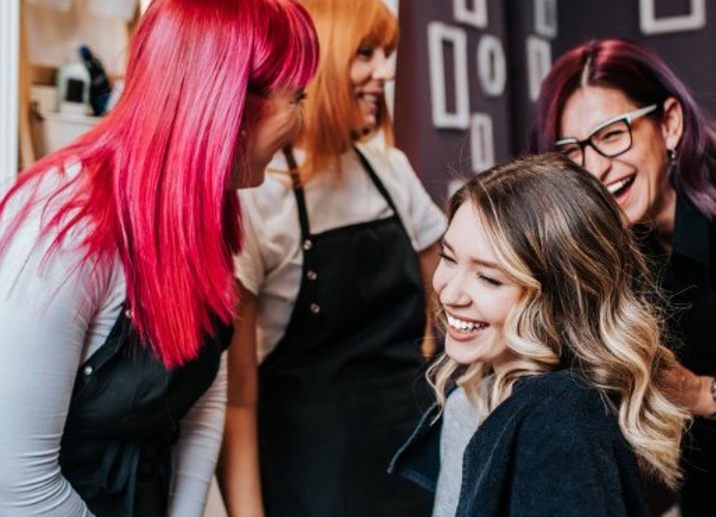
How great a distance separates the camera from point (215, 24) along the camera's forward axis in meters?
1.26

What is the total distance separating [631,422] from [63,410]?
71 cm

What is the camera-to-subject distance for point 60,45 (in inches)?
74.1

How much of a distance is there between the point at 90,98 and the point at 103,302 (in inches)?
33.0

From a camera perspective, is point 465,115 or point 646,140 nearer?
point 646,140

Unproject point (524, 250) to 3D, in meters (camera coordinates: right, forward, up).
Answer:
(0.22, 1.29, 0.01)

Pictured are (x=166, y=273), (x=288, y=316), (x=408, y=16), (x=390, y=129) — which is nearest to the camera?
(x=166, y=273)

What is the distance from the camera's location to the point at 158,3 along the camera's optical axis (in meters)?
1.29

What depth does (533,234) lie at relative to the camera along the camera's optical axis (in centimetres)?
129

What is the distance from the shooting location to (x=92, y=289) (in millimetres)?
1177

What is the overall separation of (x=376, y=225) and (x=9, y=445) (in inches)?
34.9

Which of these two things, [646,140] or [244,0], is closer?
[244,0]

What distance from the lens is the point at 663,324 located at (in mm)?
1408

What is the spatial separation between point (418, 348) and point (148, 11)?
87 centimetres

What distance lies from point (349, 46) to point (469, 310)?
0.68 m

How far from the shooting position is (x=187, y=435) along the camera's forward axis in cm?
149

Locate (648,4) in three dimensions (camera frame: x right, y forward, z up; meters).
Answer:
(1.28, 4.29, 1.12)

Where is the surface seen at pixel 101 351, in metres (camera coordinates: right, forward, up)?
(-0.32, 1.22, -0.12)

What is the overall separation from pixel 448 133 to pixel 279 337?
1790 mm

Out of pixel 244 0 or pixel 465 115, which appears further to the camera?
pixel 465 115

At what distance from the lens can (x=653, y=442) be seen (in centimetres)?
122

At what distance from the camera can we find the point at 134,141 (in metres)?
1.22

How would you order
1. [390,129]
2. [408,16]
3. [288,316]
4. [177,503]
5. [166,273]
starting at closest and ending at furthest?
[166,273], [177,503], [288,316], [390,129], [408,16]
